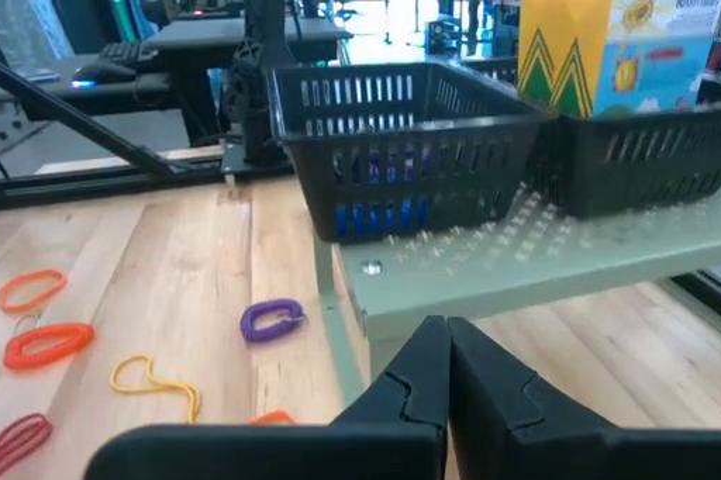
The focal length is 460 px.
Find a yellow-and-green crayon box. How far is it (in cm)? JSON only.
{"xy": [614, 54], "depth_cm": 18.6}
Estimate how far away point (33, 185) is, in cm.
63.1
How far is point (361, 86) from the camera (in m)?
0.296
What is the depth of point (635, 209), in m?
0.223
